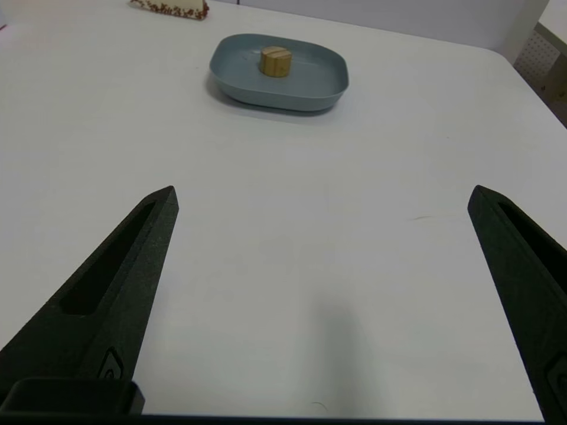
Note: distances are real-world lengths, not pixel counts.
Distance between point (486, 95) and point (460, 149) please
14.9 cm
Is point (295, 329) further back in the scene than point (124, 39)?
no
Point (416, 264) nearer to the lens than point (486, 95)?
yes
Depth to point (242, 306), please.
20.7 cm
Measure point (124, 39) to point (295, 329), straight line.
38.5 cm
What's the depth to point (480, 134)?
38.1 cm
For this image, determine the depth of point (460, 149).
35.3 cm
